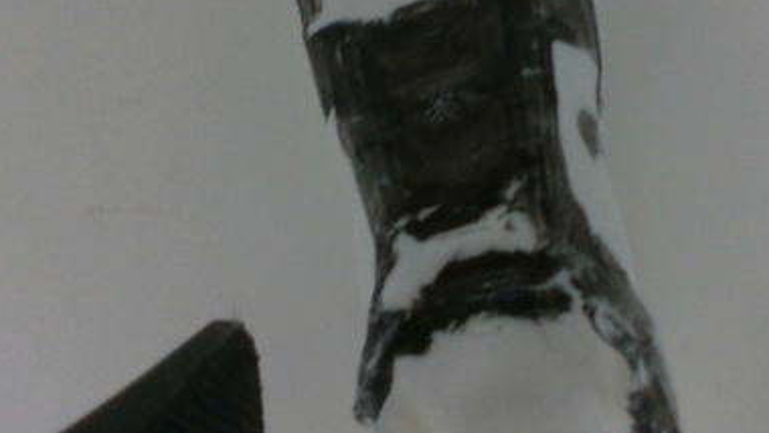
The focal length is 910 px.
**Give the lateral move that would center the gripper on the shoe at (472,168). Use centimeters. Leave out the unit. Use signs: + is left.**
+0.8

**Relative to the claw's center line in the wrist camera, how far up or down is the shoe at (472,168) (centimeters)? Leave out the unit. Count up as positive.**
+1.3

